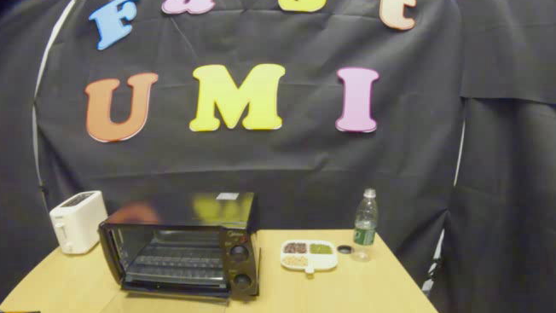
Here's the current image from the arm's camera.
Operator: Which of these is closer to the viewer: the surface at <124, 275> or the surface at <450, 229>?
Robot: The surface at <124, 275>
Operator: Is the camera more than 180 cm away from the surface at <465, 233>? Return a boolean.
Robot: False
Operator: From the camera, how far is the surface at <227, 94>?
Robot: 105.4 cm
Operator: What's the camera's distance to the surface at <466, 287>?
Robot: 75.0 cm
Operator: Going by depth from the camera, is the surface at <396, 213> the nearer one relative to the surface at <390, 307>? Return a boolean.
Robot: False
